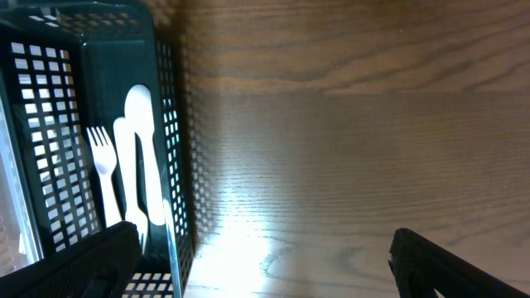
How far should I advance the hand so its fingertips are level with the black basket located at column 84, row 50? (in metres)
0.220 metres

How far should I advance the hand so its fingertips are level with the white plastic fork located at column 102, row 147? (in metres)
0.193 metres

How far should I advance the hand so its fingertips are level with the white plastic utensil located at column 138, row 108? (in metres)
0.202 metres

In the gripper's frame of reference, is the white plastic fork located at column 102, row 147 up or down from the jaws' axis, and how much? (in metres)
down by 0.050 metres

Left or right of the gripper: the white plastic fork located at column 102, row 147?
left

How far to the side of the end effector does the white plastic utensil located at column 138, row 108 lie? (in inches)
left by 5.2 inches

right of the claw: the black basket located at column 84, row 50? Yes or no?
no

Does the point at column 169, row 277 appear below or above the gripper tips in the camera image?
below

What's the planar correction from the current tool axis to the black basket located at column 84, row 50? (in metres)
left by 0.186 metres and up by 0.049 metres

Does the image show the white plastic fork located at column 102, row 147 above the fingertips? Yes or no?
yes

